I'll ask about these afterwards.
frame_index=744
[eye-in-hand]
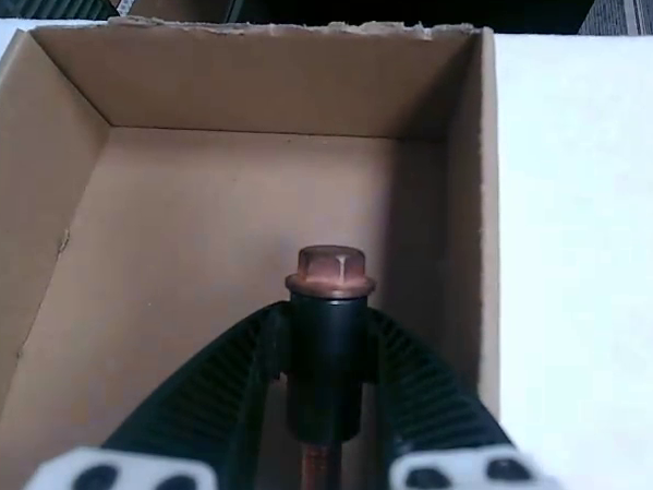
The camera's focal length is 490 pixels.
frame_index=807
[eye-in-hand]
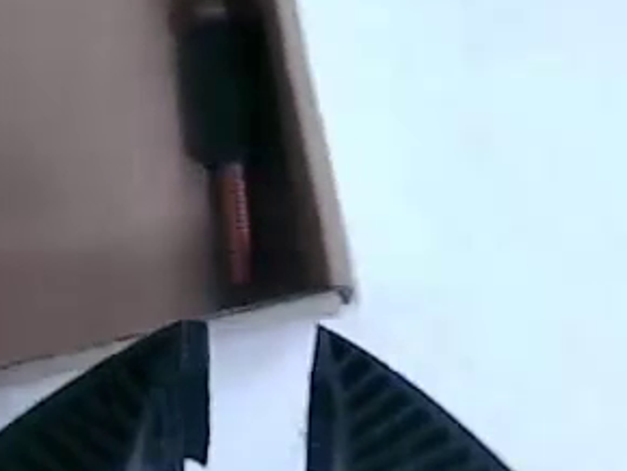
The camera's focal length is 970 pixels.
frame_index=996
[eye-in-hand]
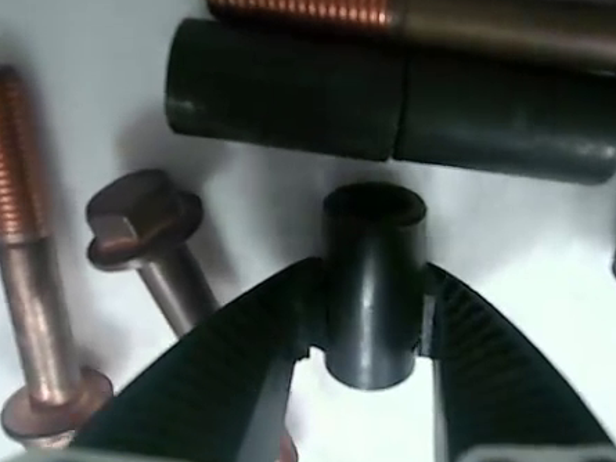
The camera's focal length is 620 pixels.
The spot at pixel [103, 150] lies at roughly 0.112 meters from the camera.
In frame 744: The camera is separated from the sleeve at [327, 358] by 0.119 meters.
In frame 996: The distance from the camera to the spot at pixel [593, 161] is 0.092 meters.
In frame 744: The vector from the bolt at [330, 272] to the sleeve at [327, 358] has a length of 0.021 meters.
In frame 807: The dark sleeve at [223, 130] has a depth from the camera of 0.245 meters.
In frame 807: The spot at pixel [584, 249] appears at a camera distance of 0.248 meters.
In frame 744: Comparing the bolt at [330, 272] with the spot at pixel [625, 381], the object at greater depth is the spot at pixel [625, 381].
